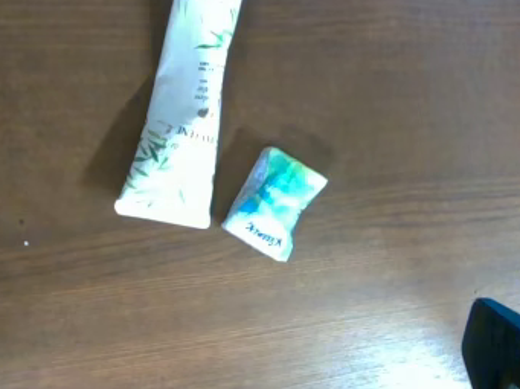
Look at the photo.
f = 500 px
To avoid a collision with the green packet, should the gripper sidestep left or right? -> left
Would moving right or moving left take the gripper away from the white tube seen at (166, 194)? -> right
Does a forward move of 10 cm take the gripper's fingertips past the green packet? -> no
